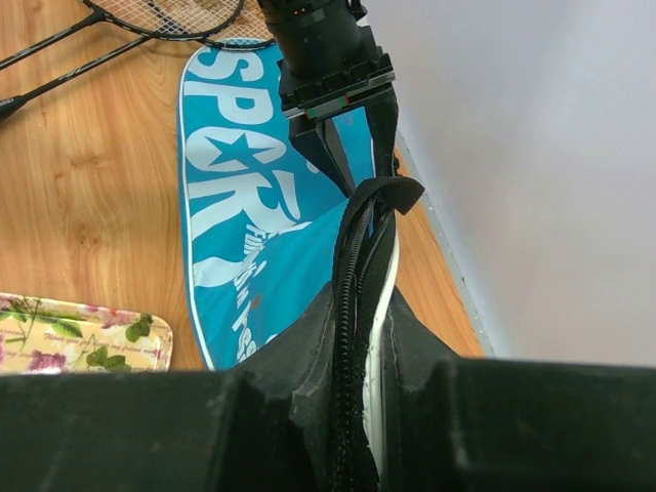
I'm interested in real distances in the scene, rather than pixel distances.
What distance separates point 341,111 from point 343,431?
24.2cm

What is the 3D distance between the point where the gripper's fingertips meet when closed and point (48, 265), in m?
0.368

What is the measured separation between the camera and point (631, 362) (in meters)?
0.437

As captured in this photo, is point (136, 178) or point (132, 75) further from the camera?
point (132, 75)

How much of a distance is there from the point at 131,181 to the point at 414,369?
1.541 ft

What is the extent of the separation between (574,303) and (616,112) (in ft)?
0.698

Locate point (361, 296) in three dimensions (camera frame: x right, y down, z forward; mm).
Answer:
(10, 15, 128)

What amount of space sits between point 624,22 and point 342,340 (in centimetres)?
48.6

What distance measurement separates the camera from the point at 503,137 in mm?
551

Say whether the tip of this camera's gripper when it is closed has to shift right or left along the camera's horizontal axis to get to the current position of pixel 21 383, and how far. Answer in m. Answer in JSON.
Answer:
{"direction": "left", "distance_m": 0.028}

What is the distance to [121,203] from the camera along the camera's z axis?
466 mm

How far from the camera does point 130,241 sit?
45.3cm

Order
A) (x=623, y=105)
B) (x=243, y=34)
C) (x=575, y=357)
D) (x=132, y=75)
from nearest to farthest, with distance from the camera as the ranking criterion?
1. (x=623, y=105)
2. (x=575, y=357)
3. (x=132, y=75)
4. (x=243, y=34)

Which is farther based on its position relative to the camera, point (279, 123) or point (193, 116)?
point (279, 123)

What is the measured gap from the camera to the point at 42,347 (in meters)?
0.381

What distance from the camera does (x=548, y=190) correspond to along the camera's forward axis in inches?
19.78

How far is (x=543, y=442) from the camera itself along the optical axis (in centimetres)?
3.0

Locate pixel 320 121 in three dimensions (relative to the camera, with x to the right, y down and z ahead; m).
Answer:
(-0.005, -0.086, 0.304)

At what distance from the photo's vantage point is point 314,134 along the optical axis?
1.002 feet

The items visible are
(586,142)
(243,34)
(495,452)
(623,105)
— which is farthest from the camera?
(243,34)

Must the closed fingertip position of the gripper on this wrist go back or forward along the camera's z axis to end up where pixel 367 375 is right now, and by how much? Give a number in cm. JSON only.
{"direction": "back", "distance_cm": 4.6}

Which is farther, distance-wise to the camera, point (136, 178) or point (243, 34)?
point (243, 34)

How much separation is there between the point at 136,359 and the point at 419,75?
0.551m

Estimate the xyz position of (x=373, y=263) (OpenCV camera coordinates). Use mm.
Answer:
(15, 6, 142)

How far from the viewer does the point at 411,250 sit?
602mm

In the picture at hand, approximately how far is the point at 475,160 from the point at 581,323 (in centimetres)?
25.1

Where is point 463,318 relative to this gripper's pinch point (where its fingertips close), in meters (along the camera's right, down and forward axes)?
(0.181, 0.081, 0.436)
